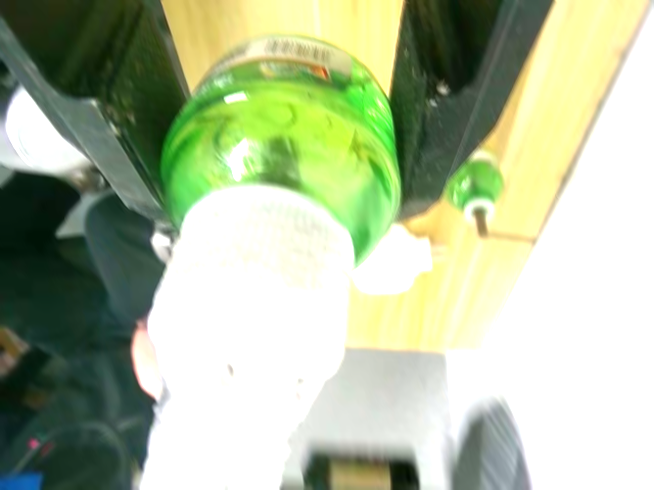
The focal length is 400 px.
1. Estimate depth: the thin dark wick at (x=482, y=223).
approximately 10.5 inches
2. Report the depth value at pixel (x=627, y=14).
approximately 9.3 inches
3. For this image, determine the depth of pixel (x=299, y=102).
approximately 2.4 inches
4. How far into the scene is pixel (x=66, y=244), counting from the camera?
approximately 35.6 inches
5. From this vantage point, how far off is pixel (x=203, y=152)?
approximately 2.5 inches
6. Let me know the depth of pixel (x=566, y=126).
approximately 11.4 inches
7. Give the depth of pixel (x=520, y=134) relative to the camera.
approximately 11.6 inches
